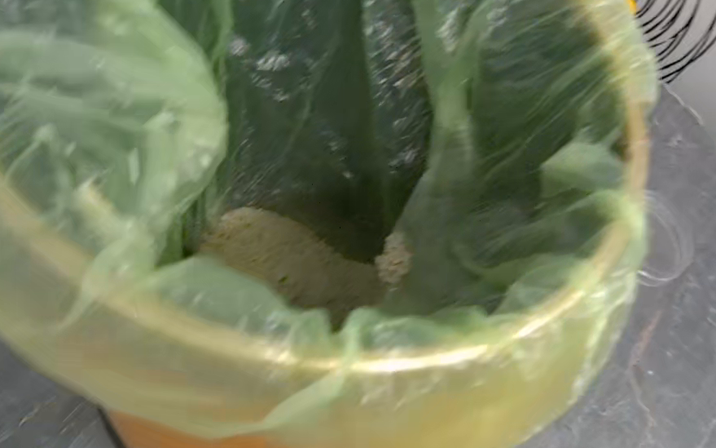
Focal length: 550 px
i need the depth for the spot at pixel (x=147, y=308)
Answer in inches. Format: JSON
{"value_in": 4.5}
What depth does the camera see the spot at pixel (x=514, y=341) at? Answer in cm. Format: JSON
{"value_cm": 12.9}
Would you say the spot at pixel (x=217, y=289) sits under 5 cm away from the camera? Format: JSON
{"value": false}
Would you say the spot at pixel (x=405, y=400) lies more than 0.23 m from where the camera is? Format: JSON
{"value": false}
